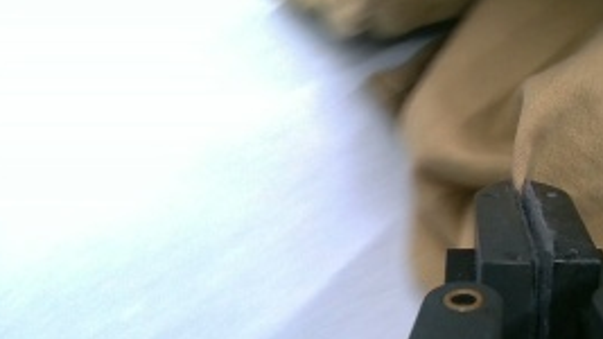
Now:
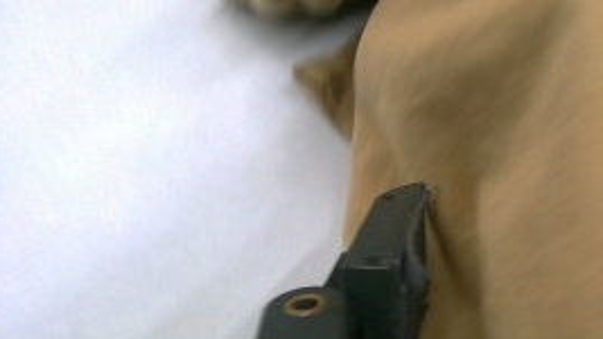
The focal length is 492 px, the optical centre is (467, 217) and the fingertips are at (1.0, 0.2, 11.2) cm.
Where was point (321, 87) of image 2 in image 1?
[394, 93]
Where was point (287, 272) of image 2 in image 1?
[341, 269]
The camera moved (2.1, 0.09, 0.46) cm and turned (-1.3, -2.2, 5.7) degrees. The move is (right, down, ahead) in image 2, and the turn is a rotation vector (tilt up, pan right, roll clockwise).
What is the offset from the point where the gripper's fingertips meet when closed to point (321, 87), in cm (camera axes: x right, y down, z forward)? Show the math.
Same point in image 1: (394, 93)
Lens distortion: small
Corrected for the turn = (394, 93) rotated by (1.3, 2.2, -5.7) degrees = (400, 89)
Parallax in x = 400 - 321 = 79 px
Pixels from centre = 400 - 467 = -67 px
Depth = (focal length * move right - pixels from centre * move ahead) / parallax = (492 * 2.1 - (-67) * 0.46) / 79 = (1033.2 - (-30.82)) / 79 = 1064.02 / 79 = 13.5 cm
Right of the camera = (x - centre x) * depth / focal length = (321 - 467) * 13.5 / 492 = -4.0 cm
Down from the camera = (y - centre y) * depth / focal length = (87 - 217) * 13.5 / 492 = -3.6 cm
Offset = (right, down, depth) - fingertips = (-4.0, -3.6, 13.5) - (1.0, 0.2, 11.2) = (-5.0, -3.8, 2.3) cm
If I closed now, would that point be between the fingertips? no
